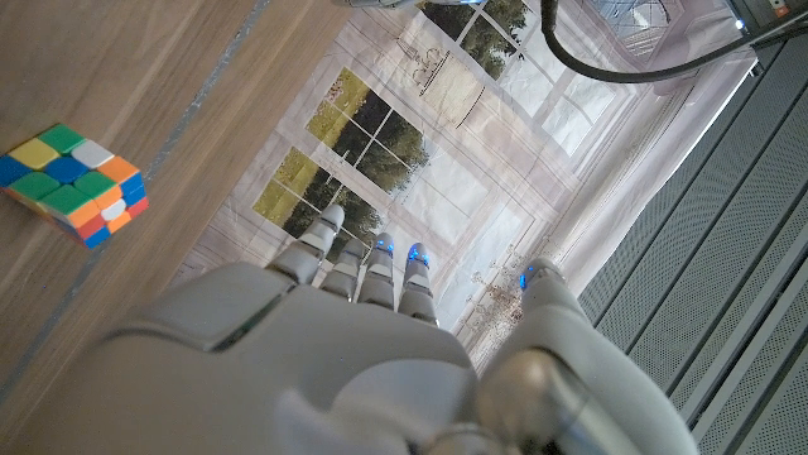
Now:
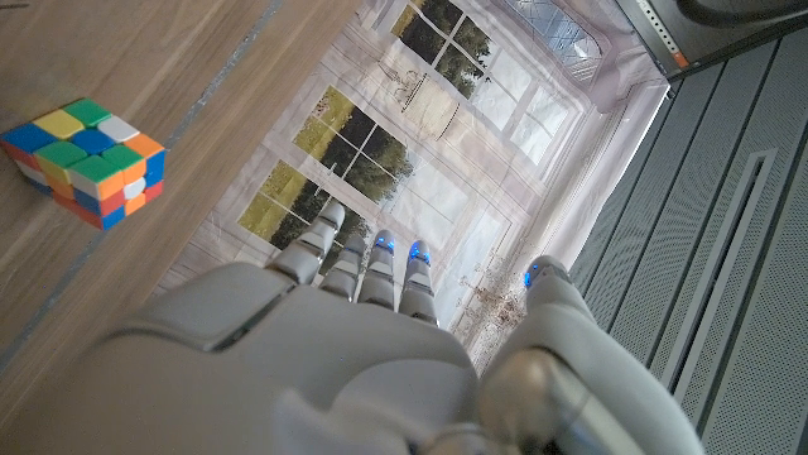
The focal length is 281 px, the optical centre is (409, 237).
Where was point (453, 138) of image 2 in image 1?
[476, 125]
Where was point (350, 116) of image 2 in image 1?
[364, 101]
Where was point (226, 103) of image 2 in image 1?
[226, 99]
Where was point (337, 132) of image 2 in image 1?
[351, 117]
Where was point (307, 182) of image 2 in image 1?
[319, 170]
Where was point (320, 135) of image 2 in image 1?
[332, 121]
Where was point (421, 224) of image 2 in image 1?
[434, 216]
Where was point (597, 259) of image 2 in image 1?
[640, 254]
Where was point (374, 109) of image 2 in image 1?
[390, 92]
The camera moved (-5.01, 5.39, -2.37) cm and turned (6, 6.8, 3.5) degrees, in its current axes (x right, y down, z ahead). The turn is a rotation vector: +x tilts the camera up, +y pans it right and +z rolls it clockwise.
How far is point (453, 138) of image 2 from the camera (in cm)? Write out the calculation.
In image 1: (476, 125)
Lens distortion: small, but non-square pixels can throw off triangulation
Estimated depth: about 70.9 cm
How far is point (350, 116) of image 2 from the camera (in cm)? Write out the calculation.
In image 1: (364, 101)
Lens distortion: small, but non-square pixels can throw off triangulation
Estimated depth: about 64.0 cm
